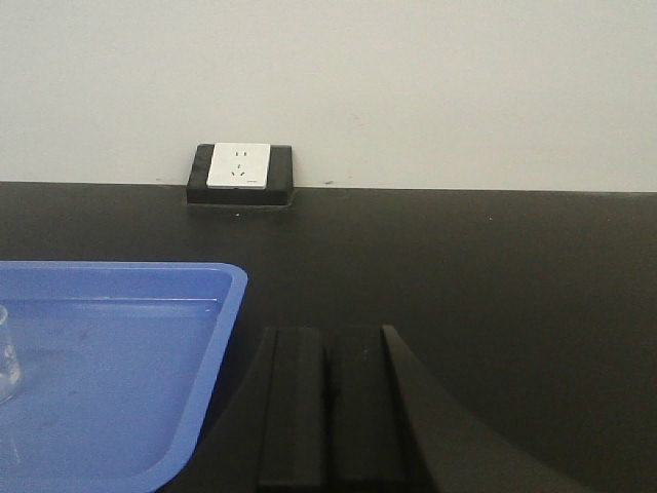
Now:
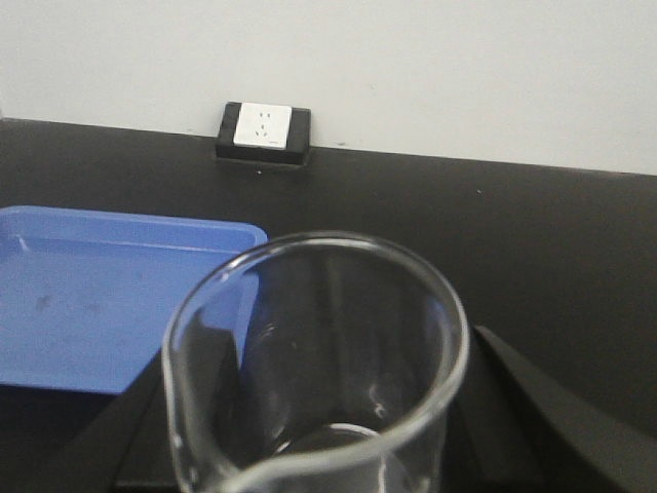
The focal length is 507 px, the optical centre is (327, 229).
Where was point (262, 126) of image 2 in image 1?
[238, 166]
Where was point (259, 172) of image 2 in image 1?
[237, 214]
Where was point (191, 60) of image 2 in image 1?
[158, 102]
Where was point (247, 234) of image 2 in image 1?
[223, 274]
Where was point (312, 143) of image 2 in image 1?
[296, 183]
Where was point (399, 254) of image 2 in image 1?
moved
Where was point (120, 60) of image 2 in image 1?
[79, 108]
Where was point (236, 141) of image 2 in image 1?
[210, 183]
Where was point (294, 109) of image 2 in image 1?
[273, 146]
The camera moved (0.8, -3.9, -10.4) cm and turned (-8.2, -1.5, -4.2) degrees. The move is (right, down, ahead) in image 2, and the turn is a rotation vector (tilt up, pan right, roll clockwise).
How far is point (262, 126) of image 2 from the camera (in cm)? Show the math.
Match in image 1: (238, 166)
Lens distortion: small
Without the rotation = (238, 166) rotated by (8.2, 1.5, 4.2) degrees = (257, 85)
Disparity in y = 85 - 126 = -41 px
Pixels from centre = 85 - 229 = -144 px
Depth = (focal length * move down - pixels from centre * move ahead) / disparity = (507 * (-3.9) - (-144) * (-10.4)) / (-41) = (-1977.3 - 1497.6) / (-41) = -3474.9 / (-41) = 84.8 cm
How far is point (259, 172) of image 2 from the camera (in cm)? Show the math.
Match in image 1: (237, 214)
Lens distortion: small
Without the rotation = (237, 214) rotated by (8.2, 1.5, 4.2) degrees = (253, 135)
Disparity in y = 135 - 172 = -37 px
Pixels from centre = 135 - 229 = -94 px
Depth = (focal length * move down - pixels from centre * move ahead) / disparity = (507 * (-3.9) - (-94) * (-10.4)) / (-37) = (-1977.3 - 977.6) / (-37) = -2954.9 / (-37) = 79.9 cm
